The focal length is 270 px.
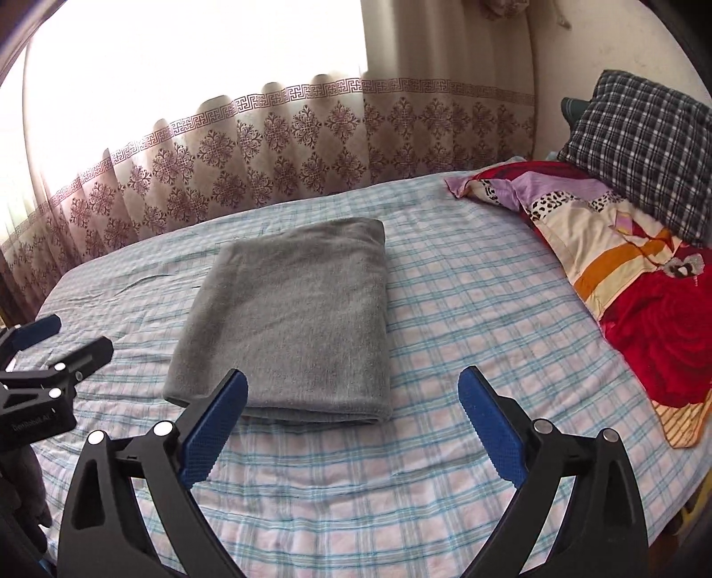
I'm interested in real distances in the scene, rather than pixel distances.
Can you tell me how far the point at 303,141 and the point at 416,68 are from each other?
450 mm

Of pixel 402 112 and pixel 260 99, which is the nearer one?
pixel 260 99

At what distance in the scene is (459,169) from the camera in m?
0.869

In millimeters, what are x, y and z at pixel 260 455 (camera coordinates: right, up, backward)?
(-84, -147, -212)

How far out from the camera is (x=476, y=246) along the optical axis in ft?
1.332

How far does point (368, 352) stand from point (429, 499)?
0.140 m

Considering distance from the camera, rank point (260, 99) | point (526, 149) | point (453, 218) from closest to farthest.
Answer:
point (453, 218)
point (260, 99)
point (526, 149)

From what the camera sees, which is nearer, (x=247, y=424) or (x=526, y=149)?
(x=247, y=424)

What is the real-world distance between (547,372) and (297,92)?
89.7 centimetres

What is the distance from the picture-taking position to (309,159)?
785mm

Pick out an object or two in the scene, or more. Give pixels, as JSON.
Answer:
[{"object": "checked pillow", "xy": [645, 147]}, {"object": "colourful quilt", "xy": [623, 267]}]

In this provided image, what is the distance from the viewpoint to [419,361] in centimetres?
27.5

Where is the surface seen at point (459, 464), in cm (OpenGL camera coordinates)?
(8.9, -14.0, -18.3)

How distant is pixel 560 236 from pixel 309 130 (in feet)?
2.413

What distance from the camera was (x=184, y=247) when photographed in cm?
54.5

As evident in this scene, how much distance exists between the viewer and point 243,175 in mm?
818

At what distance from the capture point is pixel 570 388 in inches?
7.83

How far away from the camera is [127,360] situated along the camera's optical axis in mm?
313
